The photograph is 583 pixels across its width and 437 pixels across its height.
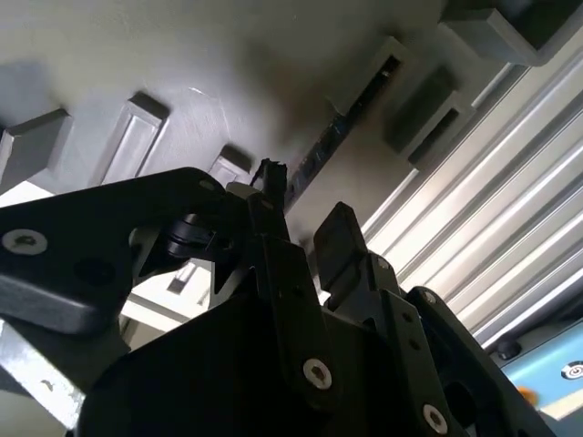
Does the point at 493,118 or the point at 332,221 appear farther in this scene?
the point at 493,118

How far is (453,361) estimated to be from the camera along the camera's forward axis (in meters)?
0.09

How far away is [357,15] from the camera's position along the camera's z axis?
0.15 m

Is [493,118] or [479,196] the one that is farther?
[479,196]

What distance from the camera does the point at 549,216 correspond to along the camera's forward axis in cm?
21.6

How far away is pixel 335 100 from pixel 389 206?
0.07 metres

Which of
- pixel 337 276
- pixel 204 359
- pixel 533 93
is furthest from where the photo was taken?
pixel 533 93

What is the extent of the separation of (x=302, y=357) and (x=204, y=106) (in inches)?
5.41

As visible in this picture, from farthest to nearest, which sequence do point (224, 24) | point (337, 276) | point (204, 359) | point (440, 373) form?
point (224, 24) → point (337, 276) → point (440, 373) → point (204, 359)

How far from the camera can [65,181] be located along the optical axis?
0.19m

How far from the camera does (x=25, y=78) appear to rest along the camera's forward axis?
0.532 ft

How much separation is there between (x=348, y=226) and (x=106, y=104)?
0.13 m

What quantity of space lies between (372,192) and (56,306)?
162 millimetres

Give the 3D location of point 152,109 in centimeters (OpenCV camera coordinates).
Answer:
(-6.4, -5.0, 16.6)

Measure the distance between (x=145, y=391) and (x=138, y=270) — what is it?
34 millimetres

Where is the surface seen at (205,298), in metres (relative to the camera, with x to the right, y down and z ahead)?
(-0.056, 0.053, 0.238)

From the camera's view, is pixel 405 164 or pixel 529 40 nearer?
pixel 529 40

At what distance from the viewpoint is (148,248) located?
0.289 feet

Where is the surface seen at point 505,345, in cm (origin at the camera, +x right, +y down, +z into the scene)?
(15.7, 9.3, 26.1)

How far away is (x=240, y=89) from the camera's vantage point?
167mm

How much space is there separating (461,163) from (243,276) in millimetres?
155

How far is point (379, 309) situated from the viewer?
9.4 centimetres

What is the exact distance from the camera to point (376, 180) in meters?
0.19
